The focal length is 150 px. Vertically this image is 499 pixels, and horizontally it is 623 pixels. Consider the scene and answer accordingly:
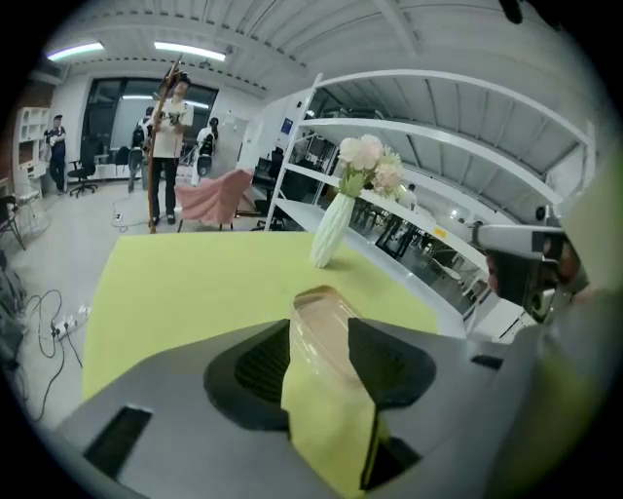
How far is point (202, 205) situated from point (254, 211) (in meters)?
1.30

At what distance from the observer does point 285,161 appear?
4.184 feet

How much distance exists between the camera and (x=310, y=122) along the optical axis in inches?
39.75

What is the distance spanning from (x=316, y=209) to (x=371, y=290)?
4.623ft

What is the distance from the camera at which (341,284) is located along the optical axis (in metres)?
0.39

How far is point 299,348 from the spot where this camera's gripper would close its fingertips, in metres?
0.14

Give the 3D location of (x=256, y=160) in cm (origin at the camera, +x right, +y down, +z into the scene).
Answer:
(-156.5, -240.7, 347.7)

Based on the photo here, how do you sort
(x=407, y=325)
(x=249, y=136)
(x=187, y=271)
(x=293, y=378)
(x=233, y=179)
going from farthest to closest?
1. (x=249, y=136)
2. (x=233, y=179)
3. (x=407, y=325)
4. (x=187, y=271)
5. (x=293, y=378)

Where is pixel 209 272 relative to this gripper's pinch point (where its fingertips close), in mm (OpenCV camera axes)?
(-222, -6, 153)

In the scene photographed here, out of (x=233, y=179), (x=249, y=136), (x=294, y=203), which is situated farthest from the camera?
(x=249, y=136)

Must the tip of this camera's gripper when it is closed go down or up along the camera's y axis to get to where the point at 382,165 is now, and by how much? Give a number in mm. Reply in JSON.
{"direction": "up", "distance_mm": 208}

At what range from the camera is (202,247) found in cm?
31.2

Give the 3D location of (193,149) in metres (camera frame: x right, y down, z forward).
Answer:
(-3.003, -2.473, 2.608)

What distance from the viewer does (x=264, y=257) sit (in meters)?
0.37

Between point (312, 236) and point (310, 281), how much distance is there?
27.9 centimetres

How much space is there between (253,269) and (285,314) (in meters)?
0.13

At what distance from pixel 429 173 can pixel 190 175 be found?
457.0cm

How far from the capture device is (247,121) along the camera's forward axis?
2768 millimetres

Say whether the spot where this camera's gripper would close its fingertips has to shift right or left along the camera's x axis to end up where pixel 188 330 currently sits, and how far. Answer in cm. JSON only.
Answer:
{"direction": "left", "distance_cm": 19.1}

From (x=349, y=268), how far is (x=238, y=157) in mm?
4072

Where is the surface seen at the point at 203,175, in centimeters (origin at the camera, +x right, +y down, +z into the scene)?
(-220.3, -146.3, 235.0)

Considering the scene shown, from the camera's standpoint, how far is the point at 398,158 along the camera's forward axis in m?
0.25

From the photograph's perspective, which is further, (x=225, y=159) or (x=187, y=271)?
(x=225, y=159)

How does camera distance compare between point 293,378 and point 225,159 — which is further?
point 225,159

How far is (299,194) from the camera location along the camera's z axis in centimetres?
207.4

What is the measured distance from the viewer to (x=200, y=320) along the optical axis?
7.09 inches
